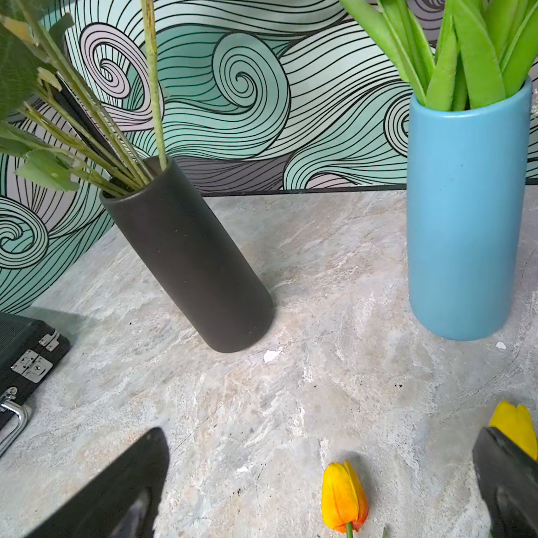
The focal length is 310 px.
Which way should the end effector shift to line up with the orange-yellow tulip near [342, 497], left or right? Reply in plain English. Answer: To reach the orange-yellow tulip near [342, 497], the hand has to go right.
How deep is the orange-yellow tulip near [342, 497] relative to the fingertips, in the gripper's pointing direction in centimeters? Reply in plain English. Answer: Along the tool axis, the orange-yellow tulip near [342, 497] sits beyond the tool tip by 7.8 centimetres.
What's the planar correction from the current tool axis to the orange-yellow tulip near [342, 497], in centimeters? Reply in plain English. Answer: Aligning the claw with the orange-yellow tulip near [342, 497] in the gripper's frame takes 1.8 centimetres right and 16.5 centimetres down.
